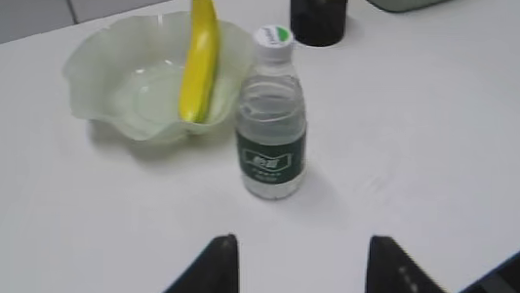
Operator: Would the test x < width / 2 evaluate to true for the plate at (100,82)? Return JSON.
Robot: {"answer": "yes"}
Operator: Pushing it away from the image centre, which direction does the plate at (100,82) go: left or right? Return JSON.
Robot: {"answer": "left"}
